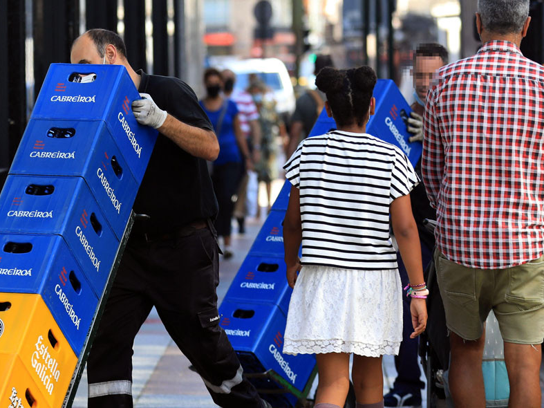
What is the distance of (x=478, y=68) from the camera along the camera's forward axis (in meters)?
7.29

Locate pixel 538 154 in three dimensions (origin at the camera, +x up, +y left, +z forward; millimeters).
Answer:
(192, -1033, 7201)

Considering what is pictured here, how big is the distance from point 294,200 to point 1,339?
2.20m

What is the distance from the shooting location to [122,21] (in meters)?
17.8

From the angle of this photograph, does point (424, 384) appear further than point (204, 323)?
Yes

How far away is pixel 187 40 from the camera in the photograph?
137 ft

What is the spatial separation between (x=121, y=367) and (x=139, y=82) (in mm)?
1222

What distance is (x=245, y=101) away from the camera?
26.6 m

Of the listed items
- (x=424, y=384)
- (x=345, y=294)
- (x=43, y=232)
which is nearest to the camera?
(x=43, y=232)

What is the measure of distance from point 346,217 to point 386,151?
1.01ft

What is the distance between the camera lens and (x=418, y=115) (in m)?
9.85

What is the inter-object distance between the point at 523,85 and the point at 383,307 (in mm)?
1042

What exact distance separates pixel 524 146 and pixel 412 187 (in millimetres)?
494

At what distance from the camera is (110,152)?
268 inches

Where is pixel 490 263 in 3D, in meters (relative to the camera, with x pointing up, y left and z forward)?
(-0.23, -0.85, 7.24)

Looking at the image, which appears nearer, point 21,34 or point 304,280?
point 304,280

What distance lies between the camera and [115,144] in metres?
6.86

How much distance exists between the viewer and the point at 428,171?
25.8 ft

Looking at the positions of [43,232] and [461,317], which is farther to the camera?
[461,317]

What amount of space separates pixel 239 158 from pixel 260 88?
7.81 metres

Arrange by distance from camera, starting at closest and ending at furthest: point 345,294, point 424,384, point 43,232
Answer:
1. point 43,232
2. point 345,294
3. point 424,384

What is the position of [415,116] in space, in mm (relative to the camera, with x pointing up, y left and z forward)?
(460, -757, 9767)

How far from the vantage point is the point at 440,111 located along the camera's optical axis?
744 cm
